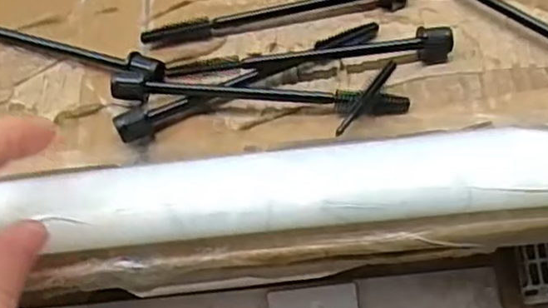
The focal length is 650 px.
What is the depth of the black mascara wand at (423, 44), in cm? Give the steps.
Edges: (171, 66), (450, 53)
Real span ≈ 9.9 cm
Apparent span = √((450 - 171)² + (66 - 53)²) = 279 px
Distance from the camera = focal length · real span / apparent span = 650 · 9.9 / 279 = 23.1 cm
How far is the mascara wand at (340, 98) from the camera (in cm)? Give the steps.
Edges: (110, 85), (410, 102)
Real span ≈ 10.2 cm
Apparent span = √((410 - 110)² + (102 - 85)²) = 300 px
Distance from the camera = focal length · real span / apparent span = 650 · 10.2 / 300 = 22.1 cm
